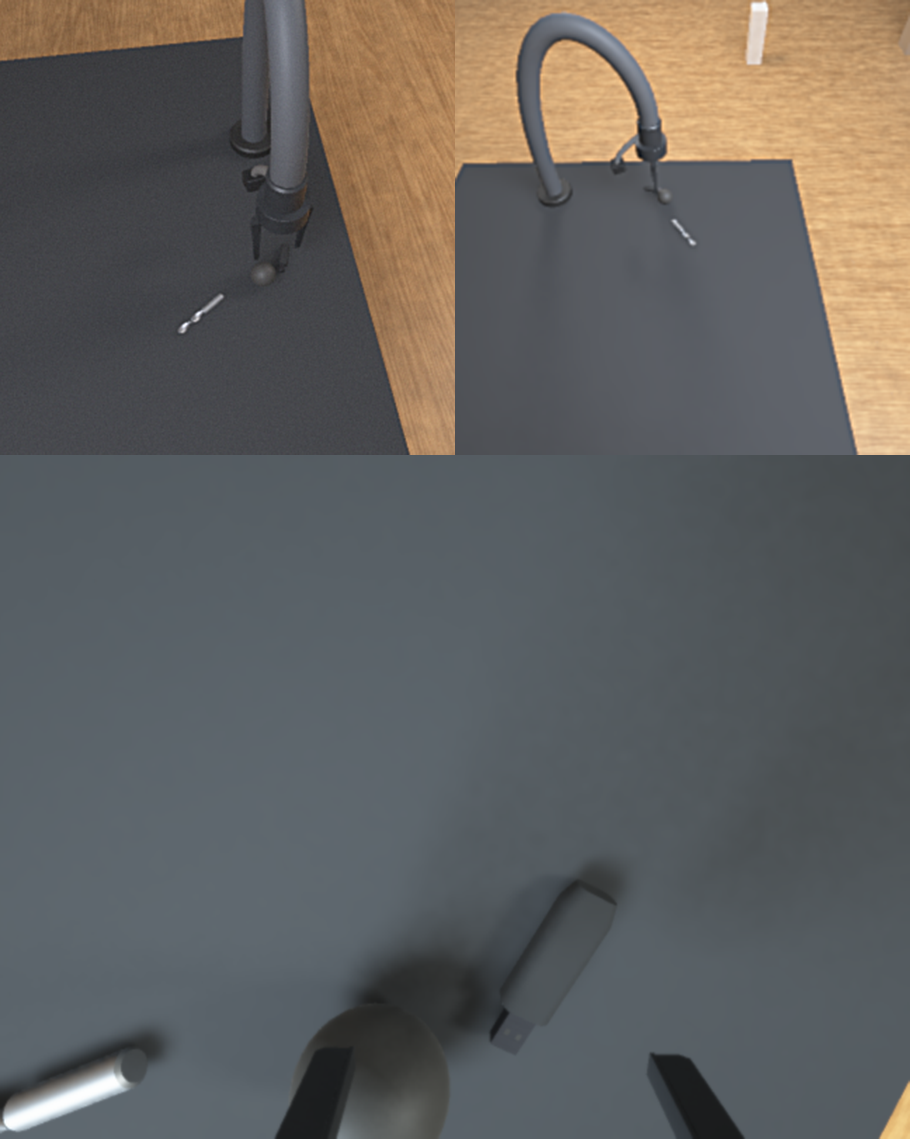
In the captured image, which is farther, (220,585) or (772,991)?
(772,991)

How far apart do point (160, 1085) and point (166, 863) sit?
7.3 cm

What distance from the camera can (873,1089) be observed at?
0.14 metres

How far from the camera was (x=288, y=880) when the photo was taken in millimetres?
127

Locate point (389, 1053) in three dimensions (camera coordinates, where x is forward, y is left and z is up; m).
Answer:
(0.107, 0.015, -0.059)

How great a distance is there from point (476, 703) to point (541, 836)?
3.8 centimetres

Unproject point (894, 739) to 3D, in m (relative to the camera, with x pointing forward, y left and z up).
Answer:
(0.116, -0.109, 0.014)

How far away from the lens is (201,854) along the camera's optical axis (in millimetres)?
126

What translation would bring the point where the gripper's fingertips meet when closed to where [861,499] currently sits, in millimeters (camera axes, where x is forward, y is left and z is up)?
(5, -81, 122)

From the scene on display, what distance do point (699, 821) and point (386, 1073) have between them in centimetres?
9.8

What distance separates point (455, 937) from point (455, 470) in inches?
4.53

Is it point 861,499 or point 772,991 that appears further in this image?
point 772,991

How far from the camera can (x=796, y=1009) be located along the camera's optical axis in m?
0.13

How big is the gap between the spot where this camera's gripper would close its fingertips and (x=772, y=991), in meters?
0.09

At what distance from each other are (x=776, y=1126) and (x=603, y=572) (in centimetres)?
16.9

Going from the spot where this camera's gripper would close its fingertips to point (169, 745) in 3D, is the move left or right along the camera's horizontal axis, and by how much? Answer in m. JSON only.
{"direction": "left", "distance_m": 0.083}

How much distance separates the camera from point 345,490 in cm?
10.6

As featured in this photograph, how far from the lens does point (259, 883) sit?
12.8 cm

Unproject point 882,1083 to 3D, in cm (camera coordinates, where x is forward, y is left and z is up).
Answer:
(13.9, -12.7, -8.5)

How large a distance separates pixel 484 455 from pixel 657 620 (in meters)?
0.05

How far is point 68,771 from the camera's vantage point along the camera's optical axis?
0.12 meters

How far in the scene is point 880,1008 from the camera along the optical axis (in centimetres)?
13.3

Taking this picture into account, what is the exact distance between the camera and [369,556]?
109 mm
